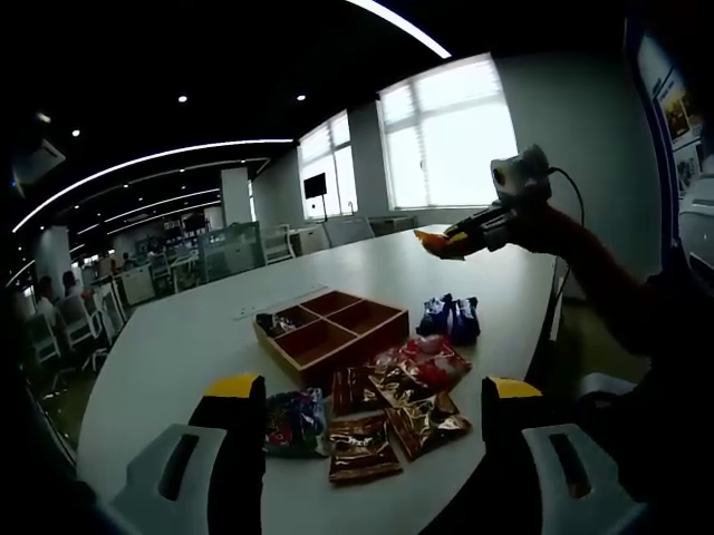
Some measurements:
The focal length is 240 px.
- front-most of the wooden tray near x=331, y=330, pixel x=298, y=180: The wooden tray near x=331, y=330
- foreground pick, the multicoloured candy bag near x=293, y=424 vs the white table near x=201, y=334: The multicoloured candy bag
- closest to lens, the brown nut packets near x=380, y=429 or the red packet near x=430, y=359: The brown nut packets
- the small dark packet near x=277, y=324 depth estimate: 0.353 m
